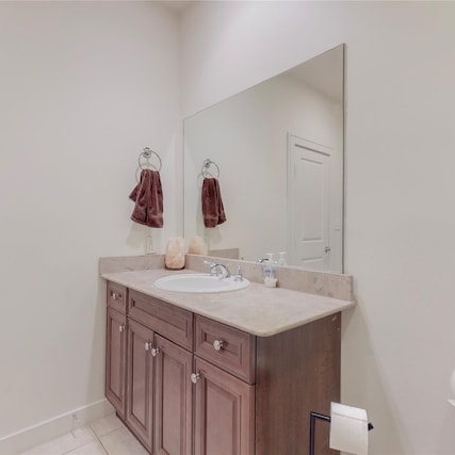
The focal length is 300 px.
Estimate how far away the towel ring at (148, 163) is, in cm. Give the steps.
Edges: (148, 147), (138, 180)
Actual size ~ 24.3 cm
Size in the image = sqrt((148 - 138)**2 + (180 - 147)**2) = 34 px
Distance = focal length * actual size / size in the image = 300 * 24.3 / 34 = 214.4 cm
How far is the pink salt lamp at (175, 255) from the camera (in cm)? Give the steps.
Edges: (176, 236), (174, 270)
Actual size ~ 23.2 cm
Size in the image = sqrt((176 - 174)**2 + (270 - 236)**2) = 34 px
Distance = focal length * actual size / size in the image = 300 * 23.2 / 34 = 204.7 cm
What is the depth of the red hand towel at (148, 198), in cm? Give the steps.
Edges: (145, 168), (147, 226)
Actual size ~ 39.4 cm
Size in the image = sqrt((147 - 145)**2 + (226 - 168)**2) = 58 px
Distance = focal length * actual size / size in the image = 300 * 39.4 / 58 = 203.8 cm
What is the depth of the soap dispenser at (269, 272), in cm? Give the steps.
Edges: (269, 253), (271, 287)
Actual size ~ 18.0 cm
Size in the image = sqrt((271 - 269)**2 + (287 - 253)**2) = 34 px
Distance = focal length * actual size / size in the image = 300 * 18.0 / 34 = 158.8 cm
